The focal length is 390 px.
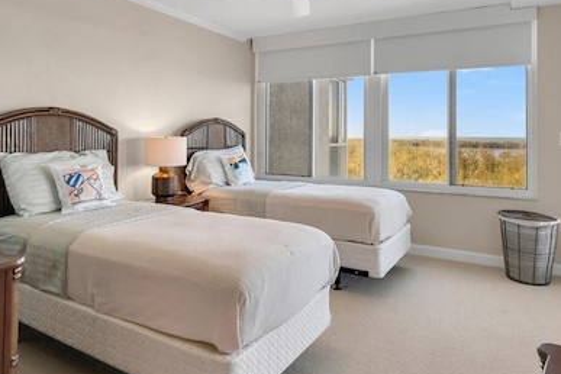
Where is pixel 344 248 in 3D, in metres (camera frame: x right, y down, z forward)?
(0.52, 0.48, 3.27)

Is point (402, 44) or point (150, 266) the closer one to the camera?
point (150, 266)

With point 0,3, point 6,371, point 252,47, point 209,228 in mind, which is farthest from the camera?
point 252,47

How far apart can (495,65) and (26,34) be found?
4.11 metres

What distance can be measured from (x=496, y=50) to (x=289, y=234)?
3.10 meters

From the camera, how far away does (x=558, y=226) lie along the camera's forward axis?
354cm

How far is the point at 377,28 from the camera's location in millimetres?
4308

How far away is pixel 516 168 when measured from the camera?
3.91 meters

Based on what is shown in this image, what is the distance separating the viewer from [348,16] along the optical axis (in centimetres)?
417

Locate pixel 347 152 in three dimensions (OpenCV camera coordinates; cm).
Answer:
(82, -44, 488)

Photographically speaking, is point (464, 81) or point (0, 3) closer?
point (0, 3)

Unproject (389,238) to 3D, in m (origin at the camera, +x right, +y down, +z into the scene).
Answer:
(0.91, 0.42, 3.37)

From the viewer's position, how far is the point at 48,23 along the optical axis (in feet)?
9.58

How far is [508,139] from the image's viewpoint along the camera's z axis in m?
3.92

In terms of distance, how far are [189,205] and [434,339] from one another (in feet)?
7.17

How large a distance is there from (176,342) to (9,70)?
2.35 metres

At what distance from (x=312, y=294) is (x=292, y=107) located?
11.5ft

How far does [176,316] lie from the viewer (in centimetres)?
169

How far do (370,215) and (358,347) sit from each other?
1.02 m

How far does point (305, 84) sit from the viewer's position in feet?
16.7

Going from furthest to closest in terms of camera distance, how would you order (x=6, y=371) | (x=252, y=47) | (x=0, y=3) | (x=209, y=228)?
1. (x=252, y=47)
2. (x=0, y=3)
3. (x=209, y=228)
4. (x=6, y=371)

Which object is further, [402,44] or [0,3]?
[402,44]

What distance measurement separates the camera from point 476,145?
13.3 ft
